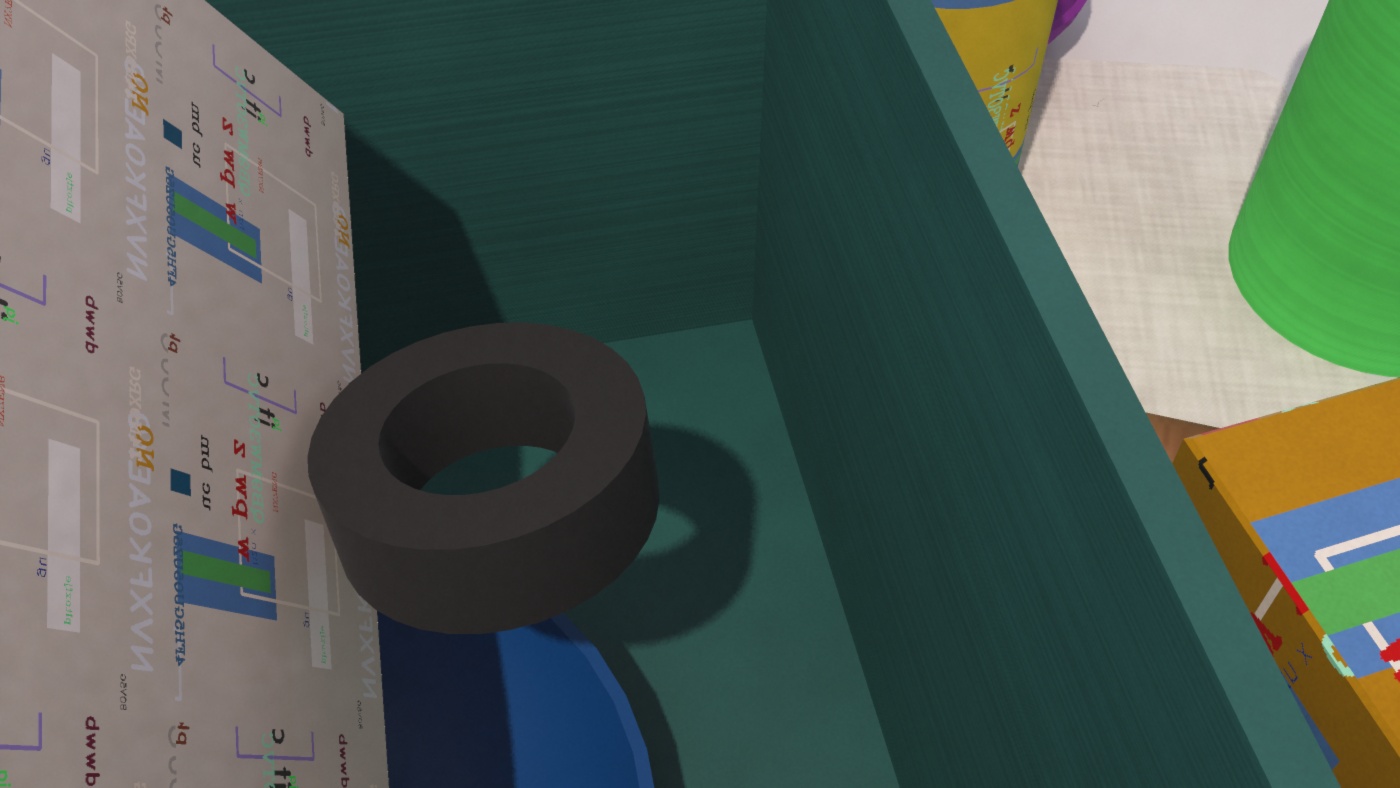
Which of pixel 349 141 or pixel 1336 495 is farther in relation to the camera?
pixel 349 141

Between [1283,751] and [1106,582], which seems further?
[1106,582]

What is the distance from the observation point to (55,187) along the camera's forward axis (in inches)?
7.41

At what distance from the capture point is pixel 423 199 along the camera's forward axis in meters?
0.351

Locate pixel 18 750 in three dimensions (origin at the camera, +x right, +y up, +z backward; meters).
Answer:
(-0.078, -0.041, -0.160)

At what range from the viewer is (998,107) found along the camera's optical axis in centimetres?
38.3

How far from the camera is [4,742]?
6.22 inches

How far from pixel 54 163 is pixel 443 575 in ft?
0.258

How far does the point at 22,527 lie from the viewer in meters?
0.168

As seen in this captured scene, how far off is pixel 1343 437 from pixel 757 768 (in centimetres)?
16.7

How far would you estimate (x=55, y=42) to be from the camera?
195 mm

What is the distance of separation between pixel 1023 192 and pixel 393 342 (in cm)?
22.7

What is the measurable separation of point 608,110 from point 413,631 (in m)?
0.134

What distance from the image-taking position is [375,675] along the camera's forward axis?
0.779ft

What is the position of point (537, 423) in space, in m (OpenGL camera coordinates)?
(-0.028, -0.005, -0.244)

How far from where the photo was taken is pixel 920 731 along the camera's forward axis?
11.66 inches

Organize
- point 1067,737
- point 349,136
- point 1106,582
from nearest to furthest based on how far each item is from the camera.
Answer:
point 1106,582
point 1067,737
point 349,136

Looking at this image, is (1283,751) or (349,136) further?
(349,136)

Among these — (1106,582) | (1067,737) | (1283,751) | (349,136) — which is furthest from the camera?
(349,136)

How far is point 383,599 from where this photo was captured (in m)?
0.218

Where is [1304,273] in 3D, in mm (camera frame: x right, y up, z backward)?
(172, 34, -396)

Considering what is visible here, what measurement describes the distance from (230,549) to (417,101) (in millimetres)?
152

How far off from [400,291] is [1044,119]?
232mm
